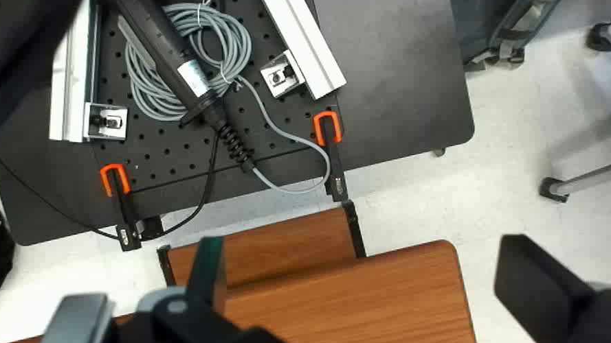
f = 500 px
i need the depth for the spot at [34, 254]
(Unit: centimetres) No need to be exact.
The depth is 135cm.
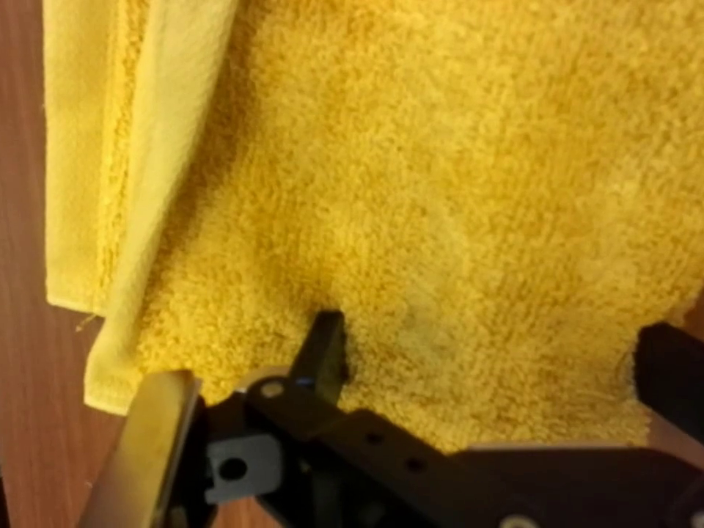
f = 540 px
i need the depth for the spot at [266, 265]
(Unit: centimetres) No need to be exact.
The depth is 16cm.
